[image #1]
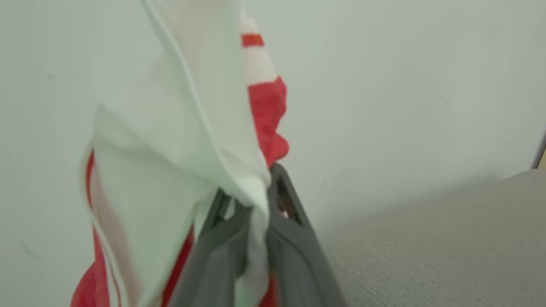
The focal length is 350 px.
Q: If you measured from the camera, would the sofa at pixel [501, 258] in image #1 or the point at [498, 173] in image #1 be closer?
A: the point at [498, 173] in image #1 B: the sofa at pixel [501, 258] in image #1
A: B
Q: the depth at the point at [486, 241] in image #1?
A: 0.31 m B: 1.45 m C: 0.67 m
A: C
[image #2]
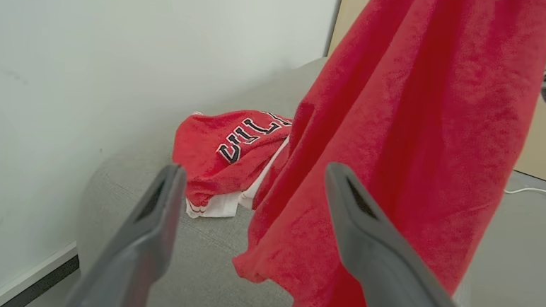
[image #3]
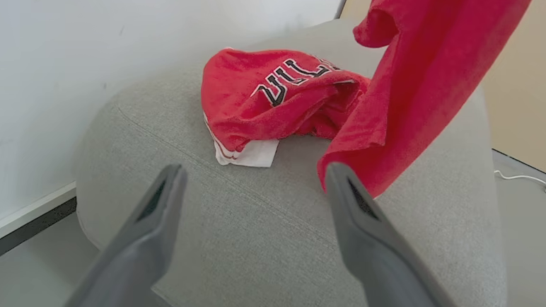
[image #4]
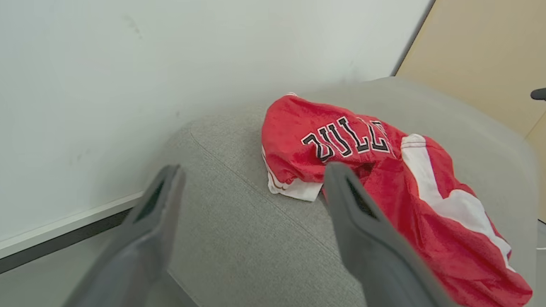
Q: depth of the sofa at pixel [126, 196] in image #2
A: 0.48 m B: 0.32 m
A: A
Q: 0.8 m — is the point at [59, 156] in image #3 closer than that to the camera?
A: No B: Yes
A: B
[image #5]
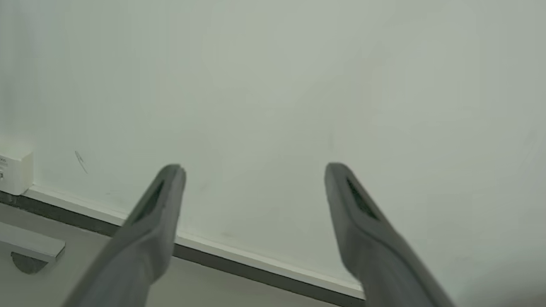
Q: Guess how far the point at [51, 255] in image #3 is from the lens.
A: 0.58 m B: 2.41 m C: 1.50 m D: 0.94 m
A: A
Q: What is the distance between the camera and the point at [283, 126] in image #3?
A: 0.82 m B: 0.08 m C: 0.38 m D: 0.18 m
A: C
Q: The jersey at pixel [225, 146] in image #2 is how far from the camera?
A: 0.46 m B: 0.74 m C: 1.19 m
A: A
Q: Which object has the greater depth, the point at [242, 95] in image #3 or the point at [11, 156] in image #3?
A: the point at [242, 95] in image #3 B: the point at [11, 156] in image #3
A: B
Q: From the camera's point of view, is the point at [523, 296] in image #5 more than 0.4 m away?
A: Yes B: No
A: A
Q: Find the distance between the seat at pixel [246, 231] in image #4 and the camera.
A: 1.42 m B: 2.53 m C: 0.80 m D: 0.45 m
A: D
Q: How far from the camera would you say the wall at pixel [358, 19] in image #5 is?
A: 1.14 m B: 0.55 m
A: B
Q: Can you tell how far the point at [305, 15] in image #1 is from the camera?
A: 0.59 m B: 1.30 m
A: A
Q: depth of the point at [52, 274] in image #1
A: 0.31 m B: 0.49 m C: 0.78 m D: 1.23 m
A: B
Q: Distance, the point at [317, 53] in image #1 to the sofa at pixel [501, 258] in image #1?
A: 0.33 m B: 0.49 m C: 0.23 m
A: B
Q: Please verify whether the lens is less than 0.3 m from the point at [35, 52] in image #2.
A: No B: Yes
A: A
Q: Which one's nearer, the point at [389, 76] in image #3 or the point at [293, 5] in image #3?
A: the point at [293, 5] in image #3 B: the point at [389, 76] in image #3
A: B
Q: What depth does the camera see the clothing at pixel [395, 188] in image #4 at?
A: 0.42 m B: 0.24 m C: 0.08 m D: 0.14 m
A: A
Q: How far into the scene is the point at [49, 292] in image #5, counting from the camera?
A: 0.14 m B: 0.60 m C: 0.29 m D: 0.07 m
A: B
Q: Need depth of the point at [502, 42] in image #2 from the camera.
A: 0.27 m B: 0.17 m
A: B
